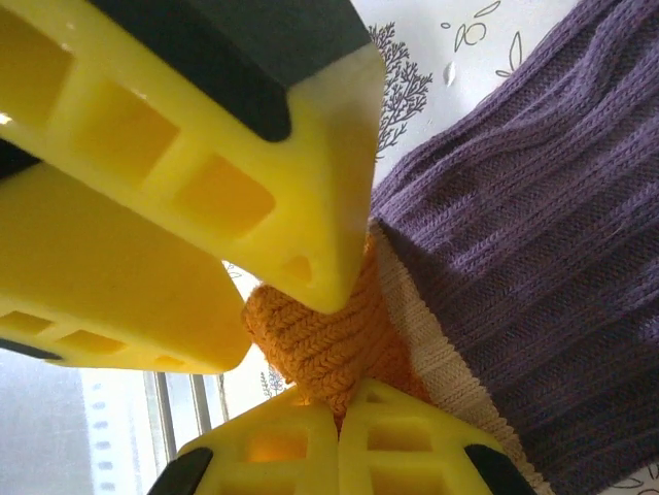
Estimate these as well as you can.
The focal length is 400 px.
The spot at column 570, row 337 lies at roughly 0.09 metres from the camera.
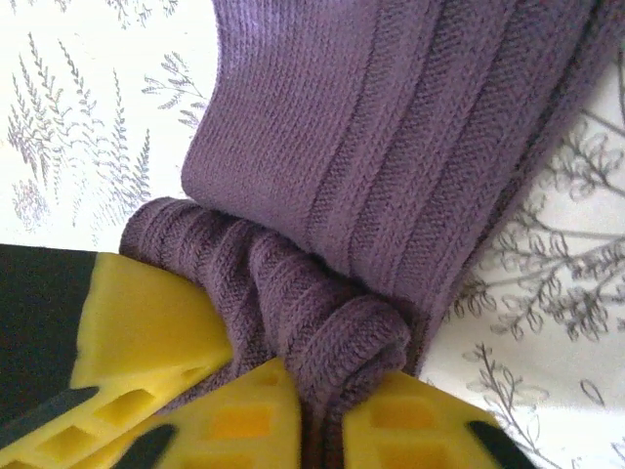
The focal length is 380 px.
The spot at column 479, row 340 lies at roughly 0.09 metres from the camera.
